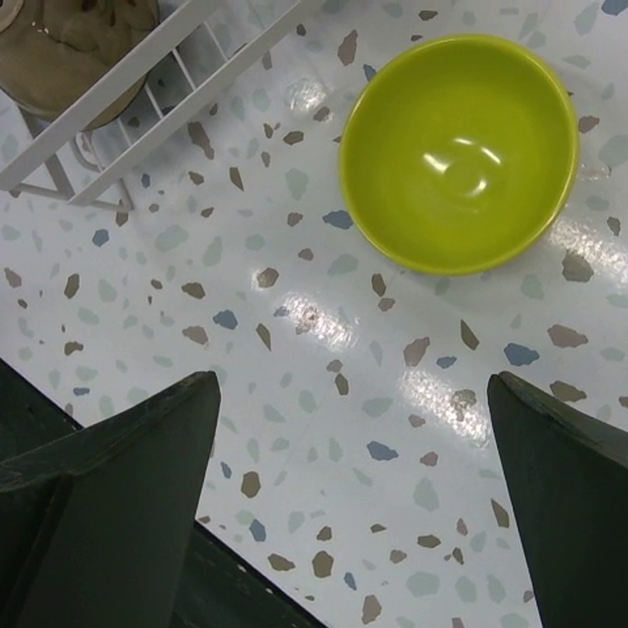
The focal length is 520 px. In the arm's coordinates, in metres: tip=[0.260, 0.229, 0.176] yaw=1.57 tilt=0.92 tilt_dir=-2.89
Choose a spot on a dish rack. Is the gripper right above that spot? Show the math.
Dish rack: at (186, 32)
Where the gripper would land: (442, 352)
Error right in the picture ≈ -0.101 m
Error up in the picture ≈ 0.153 m
Picture right, in the arm's axes = (cos(yaw), sin(yaw)) = (cos(1.57), sin(1.57)) = (0.001, 1.000)
Picture up, in the arm's axes = (-sin(yaw), cos(yaw)) = (-1.000, 0.001)
Move = error right × picture right + error up × picture up = -0.101 × (0.001, 1.000) + 0.153 × (-1.000, 0.001) = (-0.153, -0.101) m
Goal = tip + move = (0.260, 0.229) + (-0.153, -0.101) = (0.107, 0.128) m
Distance to move = √((-0.153)² + (-0.101)²) = 0.183 m
Lined up (within 0.02 m)? 0.183 ≥ 0.02, so no
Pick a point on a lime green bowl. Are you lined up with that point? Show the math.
Lime green bowl: at (459, 149)
Where the gripper would land: (442, 352)
Error right in the picture ≈ 0.014 m
Error up in the picture ≈ 0.110 m
Picture right, in the arm's axes = (cos(yaw), sin(yaw)) = (cos(1.57), sin(1.57)) = (0.001, 1.000)
Picture up, in the arm's axes = (-sin(yaw), cos(yaw)) = (-1.000, 0.001)
Move = error right × picture right + error up × picture up = 0.014 × (0.001, 1.000) + 0.110 × (-1.000, 0.001) = (-0.110, 0.014) m
Goal = tip + move = (0.260, 0.229) + (-0.110, 0.014) = (0.150, 0.243) m
Distance to move = √((-0.110)² + 0.014²) = 0.111 m
Lined up (within 0.02 m)? 0.111 ≥ 0.02, so no
